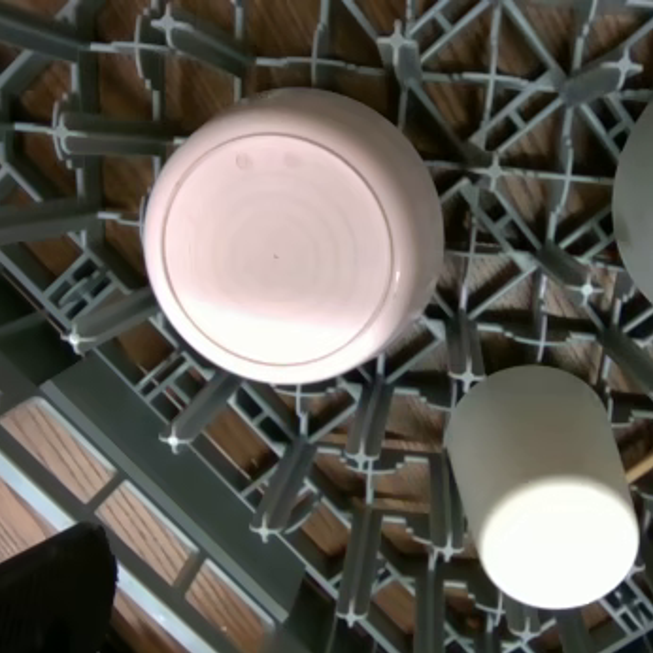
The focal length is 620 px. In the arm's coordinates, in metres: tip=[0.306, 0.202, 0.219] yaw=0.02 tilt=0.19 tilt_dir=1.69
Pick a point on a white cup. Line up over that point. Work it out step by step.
White cup: at (531, 446)
Where the gripper would land: (415, 328)
Error right in the picture ≈ 0.043 m
Error up in the picture ≈ -0.039 m
Picture right, in the arm's axes = (cos(yaw), sin(yaw)) = (cos(0.02), sin(0.02)) = (1.000, 0.020)
Picture up, in the arm's axes = (-sin(yaw), cos(yaw)) = (-0.020, 1.000)
Move = error right * picture right + error up * picture up = 0.043 * (1.000, 0.020) + (-0.039) * (-0.020, 1.000) = (0.044, -0.038) m
Goal = tip + move = (0.306, 0.202) + (0.044, -0.038) = (0.350, 0.164) m
Distance to move = sqrt(0.044^2 + (-0.038)^2) = 0.058 m
Already lined up (within 0.02 m)? 0.058 >= 0.02, so no
